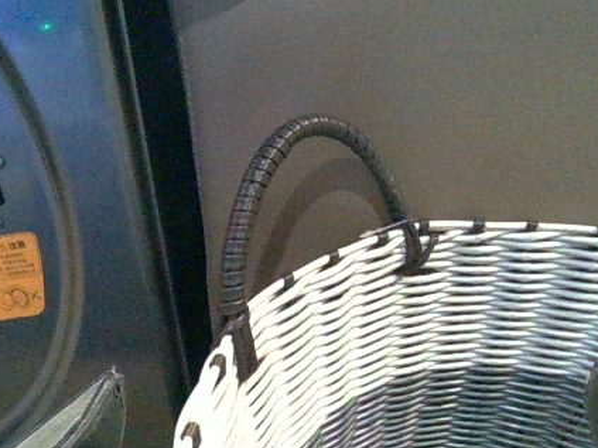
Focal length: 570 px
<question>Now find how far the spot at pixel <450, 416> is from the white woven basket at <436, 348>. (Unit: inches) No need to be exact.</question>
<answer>3 in.</answer>
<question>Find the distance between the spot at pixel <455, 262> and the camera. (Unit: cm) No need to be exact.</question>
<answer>36 cm.</answer>
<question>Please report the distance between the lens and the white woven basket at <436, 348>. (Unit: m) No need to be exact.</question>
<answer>0.39 m.</answer>
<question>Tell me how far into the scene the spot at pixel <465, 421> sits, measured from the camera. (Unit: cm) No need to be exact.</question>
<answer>43 cm.</answer>
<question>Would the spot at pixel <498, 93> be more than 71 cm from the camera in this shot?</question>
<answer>No.</answer>
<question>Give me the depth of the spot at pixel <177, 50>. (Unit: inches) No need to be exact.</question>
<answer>12 in.</answer>
